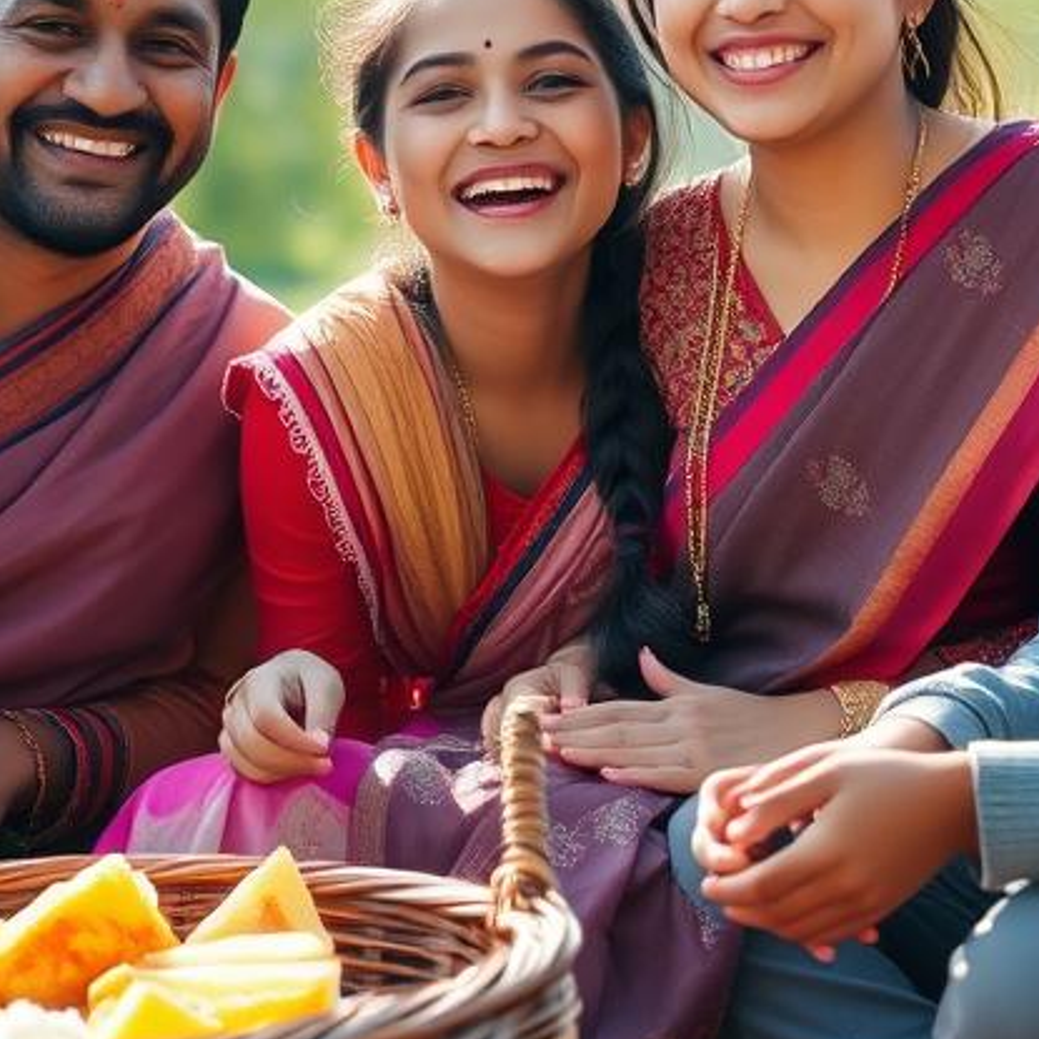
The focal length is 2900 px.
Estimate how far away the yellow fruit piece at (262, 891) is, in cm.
279.9
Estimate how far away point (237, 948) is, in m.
2.594
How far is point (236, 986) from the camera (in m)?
2.482
